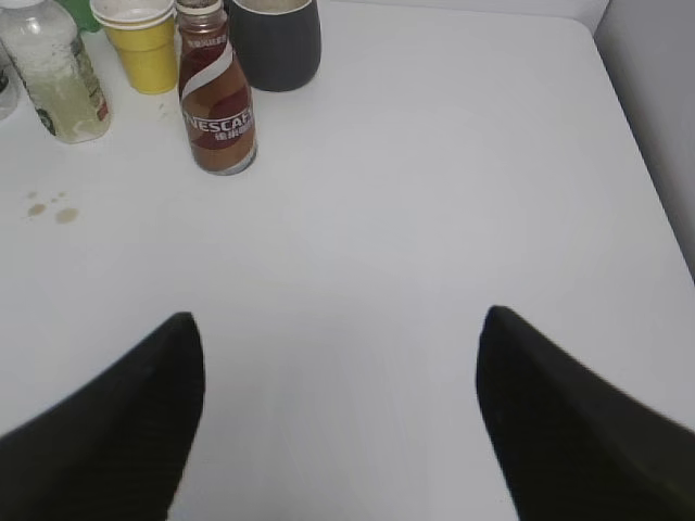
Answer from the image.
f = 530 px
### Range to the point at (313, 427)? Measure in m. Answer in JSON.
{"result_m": 0.337}

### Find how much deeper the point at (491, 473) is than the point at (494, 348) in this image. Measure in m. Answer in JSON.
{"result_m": 0.218}

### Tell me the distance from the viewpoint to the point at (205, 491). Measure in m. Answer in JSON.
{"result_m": 0.312}

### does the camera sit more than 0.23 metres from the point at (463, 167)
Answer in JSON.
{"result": true}

